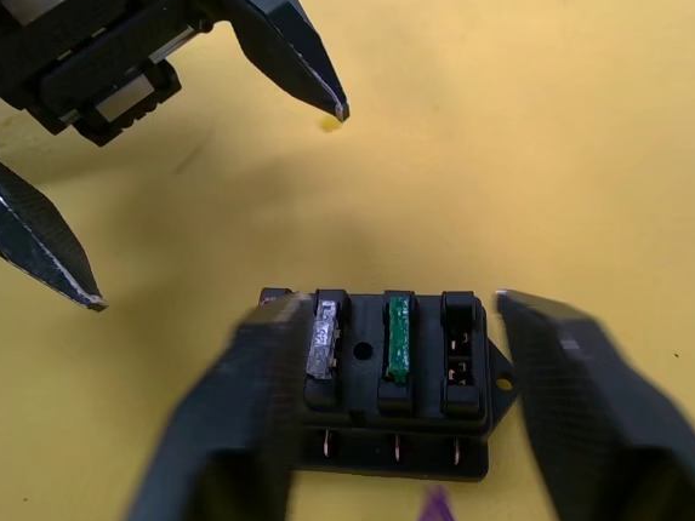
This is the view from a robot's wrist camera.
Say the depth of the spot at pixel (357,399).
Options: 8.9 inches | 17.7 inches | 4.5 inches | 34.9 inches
4.5 inches
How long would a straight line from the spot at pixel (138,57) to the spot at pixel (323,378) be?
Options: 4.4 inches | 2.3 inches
4.4 inches
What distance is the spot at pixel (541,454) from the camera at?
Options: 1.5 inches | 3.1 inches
3.1 inches
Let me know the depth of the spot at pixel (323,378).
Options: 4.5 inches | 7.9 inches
4.5 inches
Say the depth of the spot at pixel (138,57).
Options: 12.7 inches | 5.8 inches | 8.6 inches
5.8 inches
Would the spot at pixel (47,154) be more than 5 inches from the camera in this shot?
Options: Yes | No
Yes
